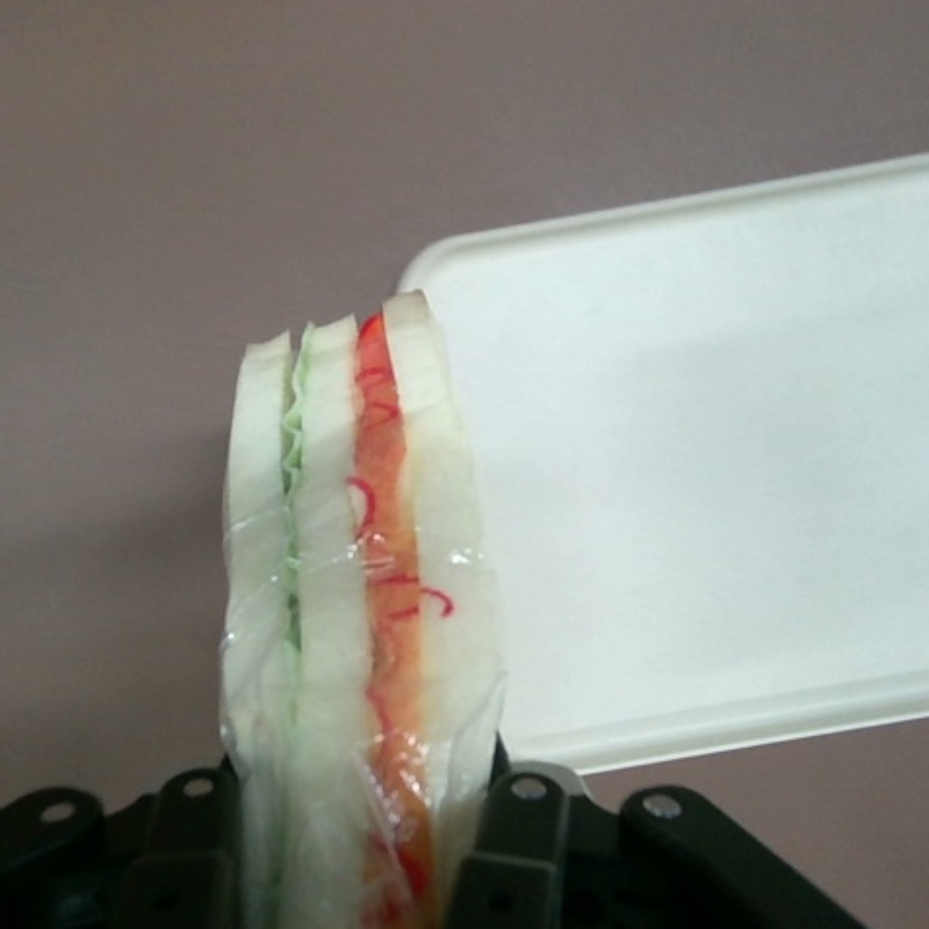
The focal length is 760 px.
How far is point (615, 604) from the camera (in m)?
0.37
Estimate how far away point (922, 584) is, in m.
0.37
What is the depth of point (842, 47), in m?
0.34
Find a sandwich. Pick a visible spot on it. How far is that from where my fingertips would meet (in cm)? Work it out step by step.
Where the fingertips would meet: at (378, 721), depth: about 16.3 cm
Sandwich: at (362, 586), depth: about 13.3 cm
Ahead = object depth - fingertip depth = 13.3 - 16.3 = -3.0 cm
Right of the fingertips: about -0.1 cm
Down from the fingertips: about -3.3 cm
Distance = sqrt(ahead^2 + right^2 + down^2) = sqrt((-3.0)^2 + (-0.1)^2 + (-3.3)^2) = 4.5 cm
